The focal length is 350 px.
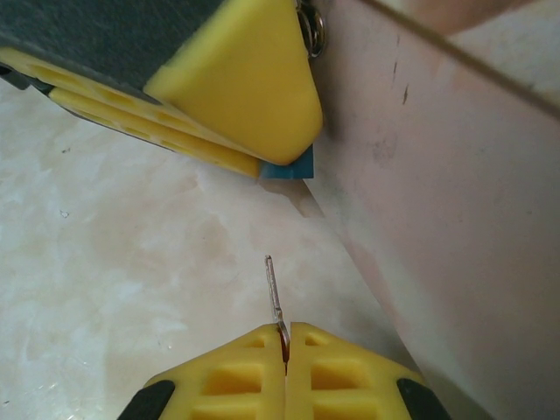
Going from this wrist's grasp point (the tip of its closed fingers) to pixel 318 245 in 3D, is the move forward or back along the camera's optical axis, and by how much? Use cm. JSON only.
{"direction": "forward", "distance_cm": 6.3}

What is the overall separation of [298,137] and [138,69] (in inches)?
1.53

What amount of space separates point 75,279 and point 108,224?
3.2 cm

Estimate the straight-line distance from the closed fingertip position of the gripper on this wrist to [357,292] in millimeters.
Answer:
57

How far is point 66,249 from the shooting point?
0.176 meters

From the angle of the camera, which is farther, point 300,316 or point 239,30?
point 300,316

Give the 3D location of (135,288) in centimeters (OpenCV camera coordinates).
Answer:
(-6.6, 3.4, 15.7)

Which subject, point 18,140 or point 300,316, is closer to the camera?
point 300,316

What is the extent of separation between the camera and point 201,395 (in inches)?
2.40

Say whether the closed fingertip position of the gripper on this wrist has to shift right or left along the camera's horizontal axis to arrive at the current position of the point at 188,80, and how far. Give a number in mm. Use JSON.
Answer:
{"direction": "left", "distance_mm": 17}

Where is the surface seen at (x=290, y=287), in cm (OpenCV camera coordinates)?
(0.5, 3.1, 14.7)

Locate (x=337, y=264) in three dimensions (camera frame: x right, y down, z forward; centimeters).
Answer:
(2.5, 2.2, 15.0)

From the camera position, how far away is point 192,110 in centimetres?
6.3

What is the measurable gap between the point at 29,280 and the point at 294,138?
6.36 inches

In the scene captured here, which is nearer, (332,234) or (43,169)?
(332,234)

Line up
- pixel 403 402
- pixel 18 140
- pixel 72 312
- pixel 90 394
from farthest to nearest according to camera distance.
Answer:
pixel 18 140, pixel 72 312, pixel 90 394, pixel 403 402

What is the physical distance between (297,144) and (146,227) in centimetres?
12.1

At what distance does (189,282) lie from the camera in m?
0.155

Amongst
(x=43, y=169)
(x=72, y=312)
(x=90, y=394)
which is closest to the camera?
(x=90, y=394)

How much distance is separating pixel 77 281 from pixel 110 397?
0.060 meters

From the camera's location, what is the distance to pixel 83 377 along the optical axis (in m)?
0.136

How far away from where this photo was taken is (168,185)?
0.631ft

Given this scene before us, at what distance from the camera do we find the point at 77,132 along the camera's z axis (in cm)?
23.5

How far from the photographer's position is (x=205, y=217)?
0.576 feet

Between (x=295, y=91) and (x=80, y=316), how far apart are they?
141mm

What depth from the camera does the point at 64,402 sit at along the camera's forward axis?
0.432 feet

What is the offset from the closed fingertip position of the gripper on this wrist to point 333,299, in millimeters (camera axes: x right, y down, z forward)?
(21, 0, 47)
